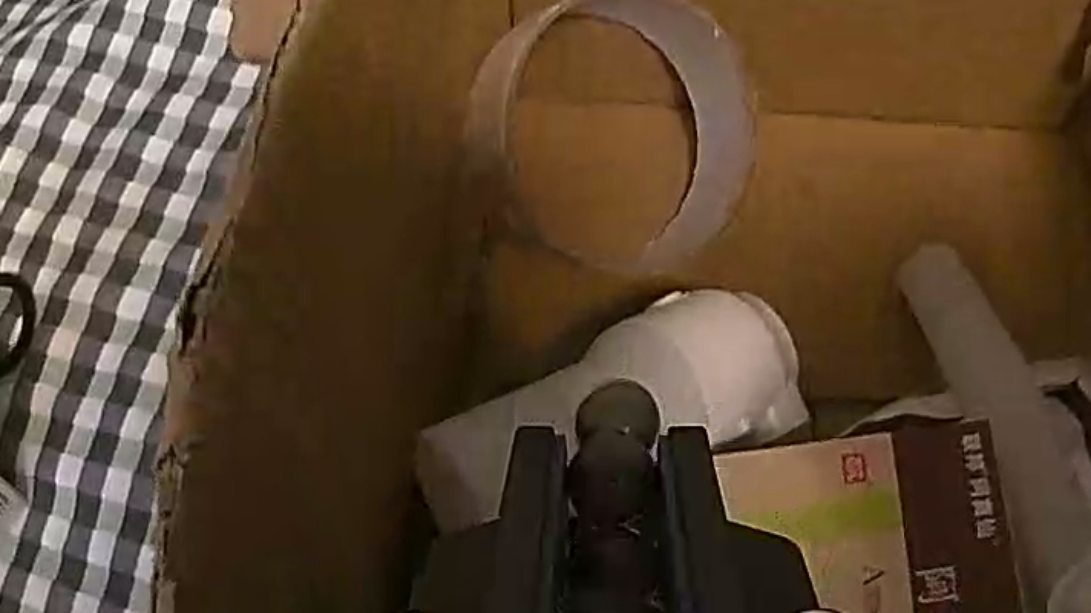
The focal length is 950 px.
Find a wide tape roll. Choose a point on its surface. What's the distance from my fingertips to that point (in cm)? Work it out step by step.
Where the fingertips would meet: pixel (601, 465), depth ≈ 13.1 cm
Wide tape roll: pixel (704, 57), depth ≈ 28.0 cm
Forward = object depth - fingertip depth = 28.0 - 13.1 = 14.9 cm
Right of the fingertips ≈ 3.1 cm
Down from the fingertips ≈ -8.3 cm
Straight-line distance = √(forward² + right² + down²) = √(14.9² + 3.1² + (-8.3)²) = 17.3 cm
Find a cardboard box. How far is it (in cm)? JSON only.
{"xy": [1036, 22], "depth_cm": 26.9}
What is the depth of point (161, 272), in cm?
28.6
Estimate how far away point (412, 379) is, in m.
0.207
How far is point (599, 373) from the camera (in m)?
0.219
